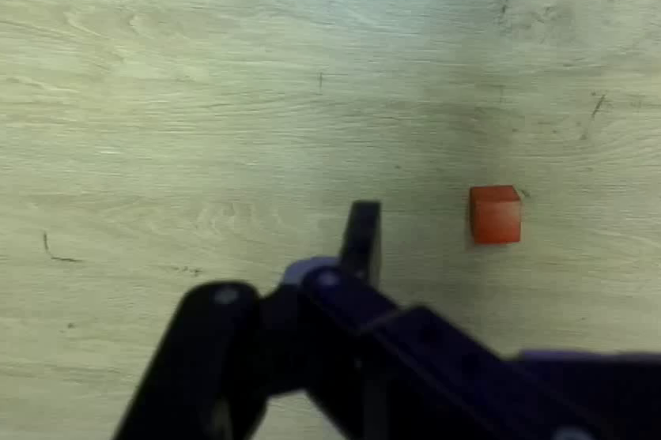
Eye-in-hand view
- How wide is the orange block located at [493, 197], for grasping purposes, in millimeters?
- 43 mm
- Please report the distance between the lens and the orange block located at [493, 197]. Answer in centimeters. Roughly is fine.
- 51 cm
